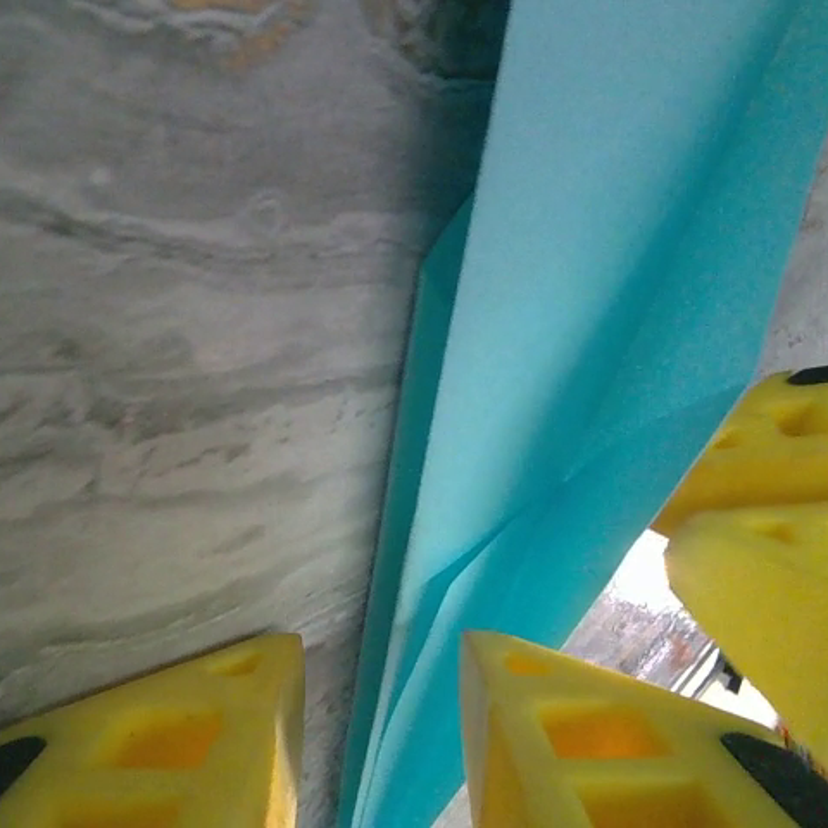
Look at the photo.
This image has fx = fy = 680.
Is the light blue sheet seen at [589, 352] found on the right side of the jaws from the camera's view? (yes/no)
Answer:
Yes.
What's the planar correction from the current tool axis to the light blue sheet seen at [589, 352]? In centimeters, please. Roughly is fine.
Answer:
Right 3 centimeters, then up 3 centimeters.
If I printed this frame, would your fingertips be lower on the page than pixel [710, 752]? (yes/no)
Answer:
No.
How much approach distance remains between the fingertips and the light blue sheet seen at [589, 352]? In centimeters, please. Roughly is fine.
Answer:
4 centimeters.
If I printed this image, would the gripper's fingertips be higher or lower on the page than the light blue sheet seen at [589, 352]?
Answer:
Lower.
